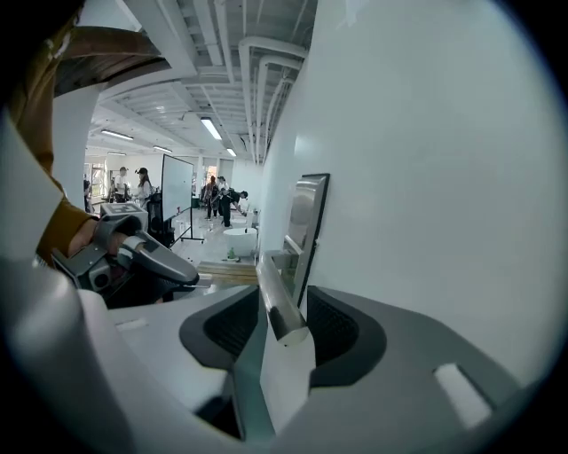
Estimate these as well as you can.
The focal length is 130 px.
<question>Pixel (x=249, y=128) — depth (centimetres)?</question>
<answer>212.6 centimetres</answer>
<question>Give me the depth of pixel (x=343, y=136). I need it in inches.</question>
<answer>4.9 inches</answer>
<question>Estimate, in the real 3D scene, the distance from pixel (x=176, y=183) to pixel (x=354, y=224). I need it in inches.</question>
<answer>93.6 inches</answer>
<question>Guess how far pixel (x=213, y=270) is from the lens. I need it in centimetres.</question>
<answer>185.0 centimetres</answer>
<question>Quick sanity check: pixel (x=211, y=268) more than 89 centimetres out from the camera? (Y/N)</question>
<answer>Y</answer>
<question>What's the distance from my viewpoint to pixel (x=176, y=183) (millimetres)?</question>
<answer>1653 millimetres</answer>
